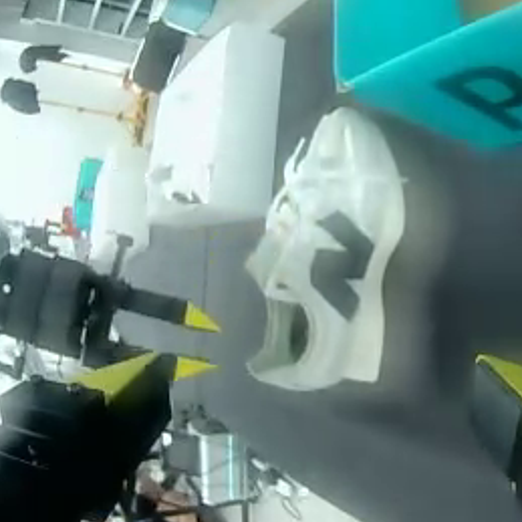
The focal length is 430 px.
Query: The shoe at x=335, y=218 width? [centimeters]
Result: Approximately 12.0 centimeters.
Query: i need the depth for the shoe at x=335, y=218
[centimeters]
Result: Approximately 38.7 centimeters.
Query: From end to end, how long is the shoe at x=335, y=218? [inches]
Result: Approximately 10.9 inches.
